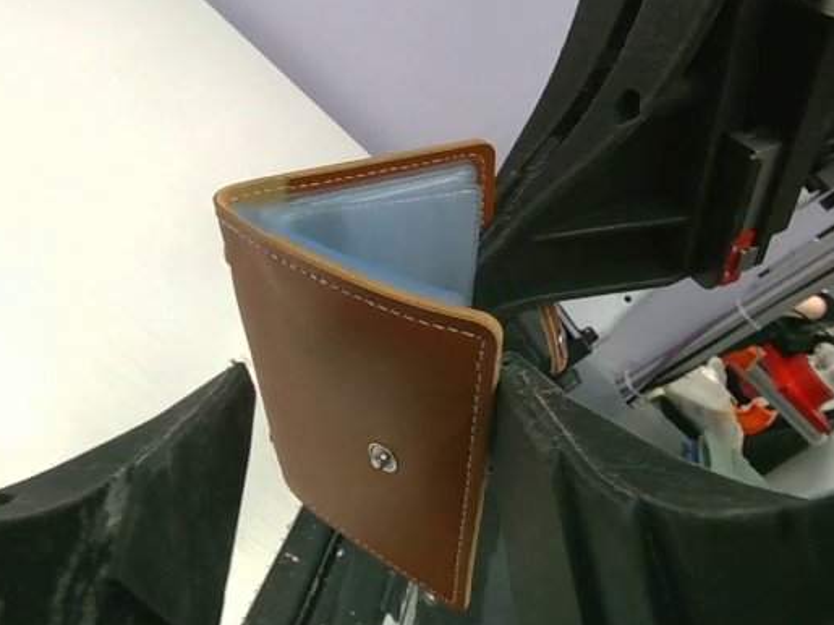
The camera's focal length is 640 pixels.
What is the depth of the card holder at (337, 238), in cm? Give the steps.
Real size ~ 11.1 cm
Edges: (352, 165), (424, 586)
Size in the image = sqrt((424 - 352)**2 + (586 - 165)**2) = 427 px
Depth = focal length * real size / size in the image = 640 * 11.1 / 427 = 16.6 cm
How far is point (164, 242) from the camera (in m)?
0.468
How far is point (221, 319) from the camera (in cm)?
46.1
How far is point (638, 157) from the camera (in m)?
0.182
